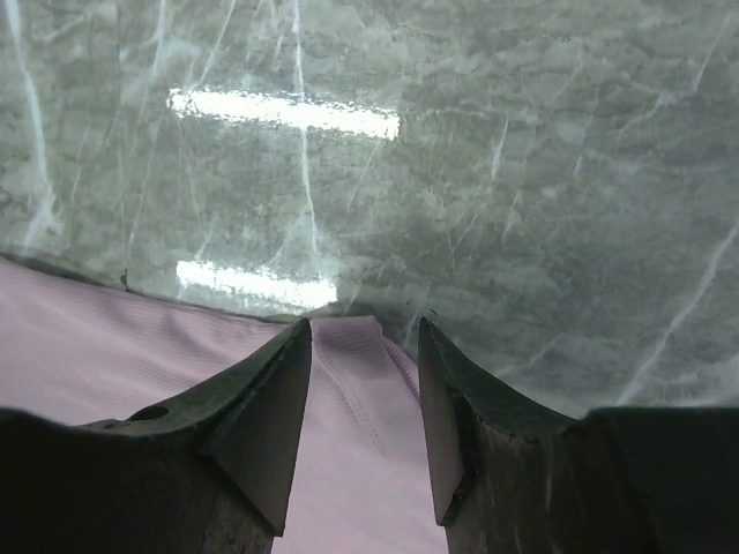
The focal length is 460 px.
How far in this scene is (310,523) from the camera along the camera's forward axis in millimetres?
202

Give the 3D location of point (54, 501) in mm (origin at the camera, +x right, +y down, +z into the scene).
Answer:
(-28, 20, 39)

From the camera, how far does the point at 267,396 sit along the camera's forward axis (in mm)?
94

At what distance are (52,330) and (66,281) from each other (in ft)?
0.09

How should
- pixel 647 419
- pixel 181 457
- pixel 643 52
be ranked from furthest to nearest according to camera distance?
pixel 643 52, pixel 181 457, pixel 647 419

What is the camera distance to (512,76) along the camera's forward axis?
137 millimetres

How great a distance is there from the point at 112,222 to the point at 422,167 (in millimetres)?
124

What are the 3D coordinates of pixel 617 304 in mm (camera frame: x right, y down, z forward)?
(79, 10, 149)

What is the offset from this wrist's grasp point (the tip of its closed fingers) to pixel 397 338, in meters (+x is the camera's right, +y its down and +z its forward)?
(0.012, 0.005, 0.019)

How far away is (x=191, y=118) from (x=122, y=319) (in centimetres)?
9.0

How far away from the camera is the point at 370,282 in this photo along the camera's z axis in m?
0.16

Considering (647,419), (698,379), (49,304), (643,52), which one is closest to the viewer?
(647,419)

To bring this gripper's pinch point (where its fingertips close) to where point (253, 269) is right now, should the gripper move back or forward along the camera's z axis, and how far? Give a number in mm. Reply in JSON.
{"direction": "forward", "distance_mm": 23}

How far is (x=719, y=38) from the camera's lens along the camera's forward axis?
4.88 inches

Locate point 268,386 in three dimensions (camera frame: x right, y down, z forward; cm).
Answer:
(-2.3, 2.3, 9.5)

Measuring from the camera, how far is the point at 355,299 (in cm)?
16.7

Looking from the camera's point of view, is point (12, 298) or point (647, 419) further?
point (12, 298)

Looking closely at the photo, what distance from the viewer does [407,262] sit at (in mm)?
160

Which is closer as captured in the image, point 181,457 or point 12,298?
point 181,457

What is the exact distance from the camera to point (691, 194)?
0.446 feet

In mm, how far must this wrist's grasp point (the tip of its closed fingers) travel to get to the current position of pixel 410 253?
32

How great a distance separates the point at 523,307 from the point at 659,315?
0.04m

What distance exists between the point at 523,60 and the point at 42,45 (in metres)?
0.17

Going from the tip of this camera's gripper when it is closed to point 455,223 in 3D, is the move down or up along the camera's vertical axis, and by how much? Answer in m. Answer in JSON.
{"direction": "up", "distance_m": 0.036}

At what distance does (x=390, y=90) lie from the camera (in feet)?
0.47

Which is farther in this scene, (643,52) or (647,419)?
(643,52)

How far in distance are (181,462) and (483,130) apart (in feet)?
0.41
